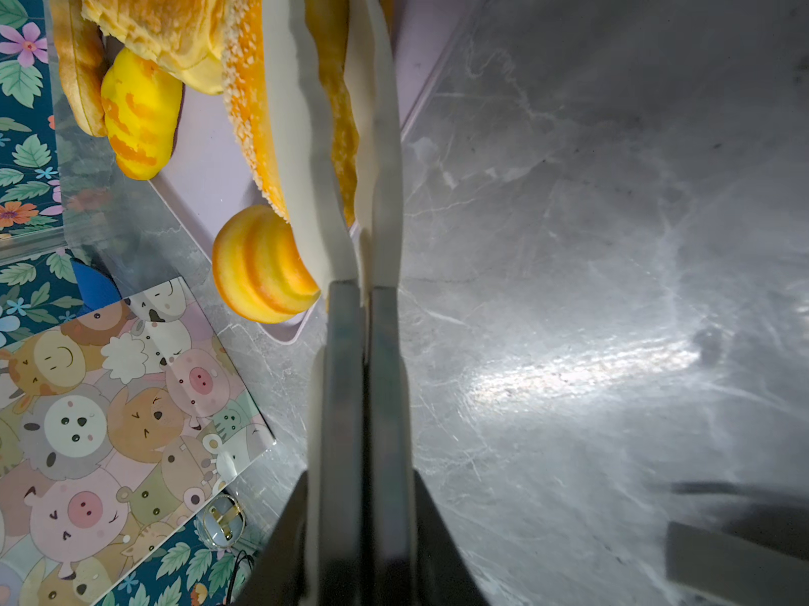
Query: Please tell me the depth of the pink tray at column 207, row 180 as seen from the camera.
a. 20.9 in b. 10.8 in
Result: b. 10.8 in
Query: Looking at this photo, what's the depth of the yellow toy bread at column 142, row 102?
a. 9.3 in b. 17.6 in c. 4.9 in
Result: a. 9.3 in
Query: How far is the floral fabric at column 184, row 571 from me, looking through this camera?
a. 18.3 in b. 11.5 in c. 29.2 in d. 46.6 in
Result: c. 29.2 in
